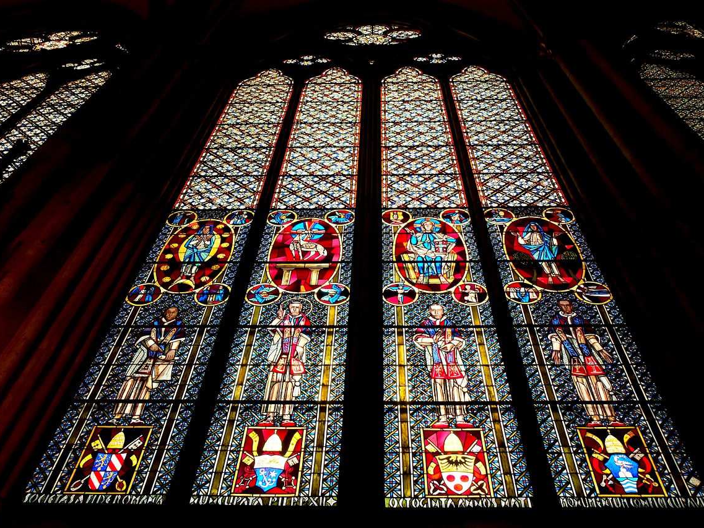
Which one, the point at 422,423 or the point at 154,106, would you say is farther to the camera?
the point at 154,106

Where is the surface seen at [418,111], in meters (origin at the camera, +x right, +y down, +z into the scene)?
(0.83, -1.91, 7.64)

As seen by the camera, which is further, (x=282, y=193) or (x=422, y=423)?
(x=282, y=193)

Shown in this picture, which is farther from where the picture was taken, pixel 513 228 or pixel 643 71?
pixel 643 71

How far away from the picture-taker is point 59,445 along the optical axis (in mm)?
3567

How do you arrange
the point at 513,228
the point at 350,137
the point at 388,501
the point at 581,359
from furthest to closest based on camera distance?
the point at 350,137 → the point at 513,228 → the point at 581,359 → the point at 388,501

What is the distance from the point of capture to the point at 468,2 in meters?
9.59

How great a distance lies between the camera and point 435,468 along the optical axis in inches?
133

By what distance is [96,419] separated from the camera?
12.2 ft

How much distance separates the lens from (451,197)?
588 centimetres

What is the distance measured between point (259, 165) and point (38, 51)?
14.3 feet

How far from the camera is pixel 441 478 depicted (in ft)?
10.9

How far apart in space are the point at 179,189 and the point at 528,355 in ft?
12.4

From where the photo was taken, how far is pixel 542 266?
4.91 metres

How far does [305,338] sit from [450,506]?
155 centimetres

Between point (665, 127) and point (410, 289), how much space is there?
7.53ft

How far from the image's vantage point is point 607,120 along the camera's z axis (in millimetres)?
5343

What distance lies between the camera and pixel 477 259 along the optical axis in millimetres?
5013

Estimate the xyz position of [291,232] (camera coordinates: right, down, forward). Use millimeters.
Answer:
(-541, -282, 5471)

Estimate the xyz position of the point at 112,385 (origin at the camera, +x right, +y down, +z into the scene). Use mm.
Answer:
(-1543, 784, 3970)

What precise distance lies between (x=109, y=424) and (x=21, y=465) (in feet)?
1.65

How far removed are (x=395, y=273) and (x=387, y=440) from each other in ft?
5.29

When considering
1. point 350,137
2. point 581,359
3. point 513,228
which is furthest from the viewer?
point 350,137
